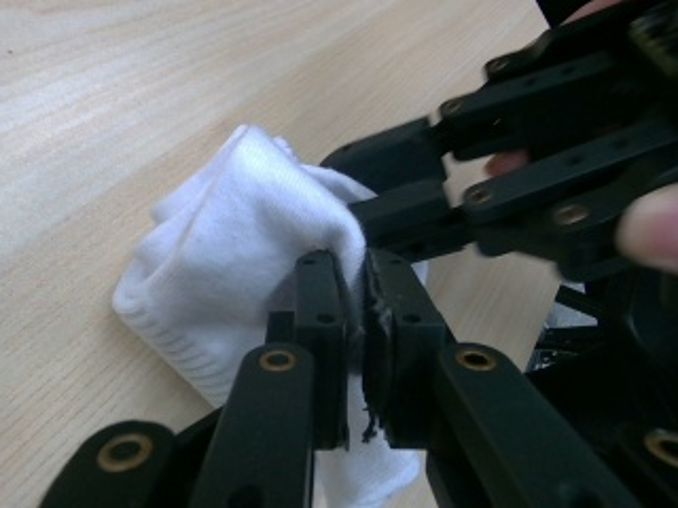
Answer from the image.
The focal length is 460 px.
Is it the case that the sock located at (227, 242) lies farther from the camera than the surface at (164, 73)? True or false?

False.

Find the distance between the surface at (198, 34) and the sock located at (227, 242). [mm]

103 millimeters.

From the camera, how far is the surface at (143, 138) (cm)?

14.5 centimeters.

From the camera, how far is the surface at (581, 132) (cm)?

14.8 centimeters.

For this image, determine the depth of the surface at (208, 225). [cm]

9.9 centimeters.

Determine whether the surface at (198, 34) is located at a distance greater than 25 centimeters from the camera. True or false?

False.

